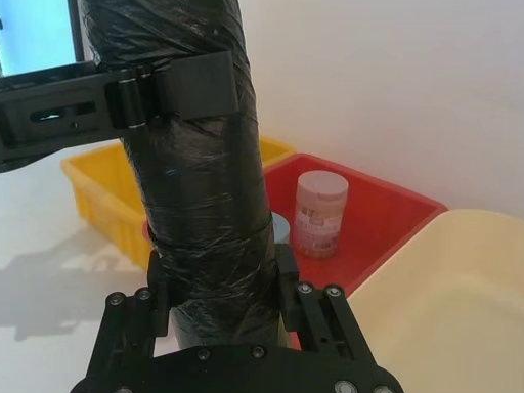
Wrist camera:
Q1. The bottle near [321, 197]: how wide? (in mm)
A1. 44 millimetres

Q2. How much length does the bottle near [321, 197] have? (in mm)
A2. 86 millimetres

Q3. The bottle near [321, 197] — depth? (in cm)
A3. 38 centimetres

